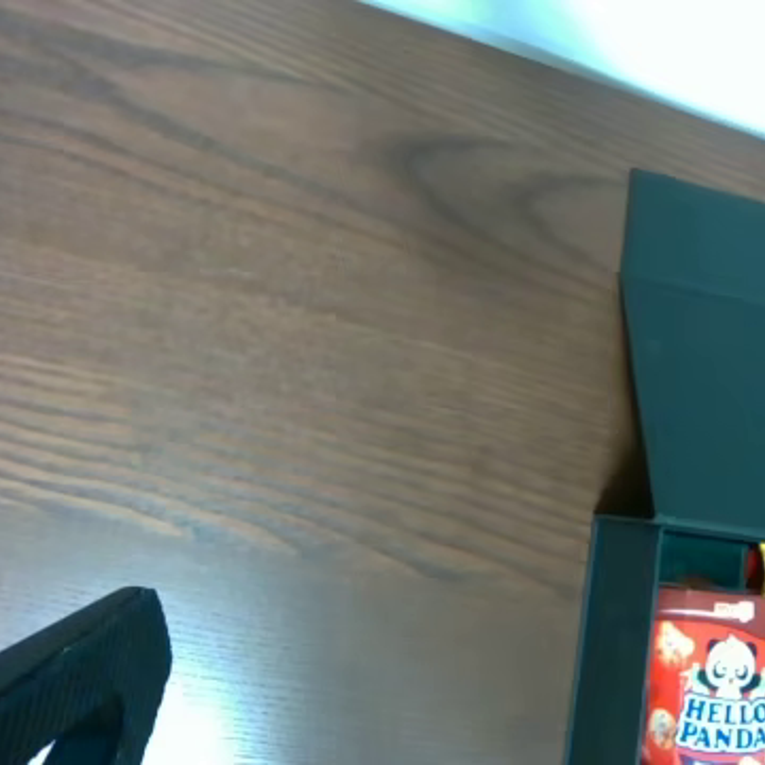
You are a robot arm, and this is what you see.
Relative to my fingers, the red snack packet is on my right.
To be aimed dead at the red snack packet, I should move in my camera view down.
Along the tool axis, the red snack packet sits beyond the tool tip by 174 mm.
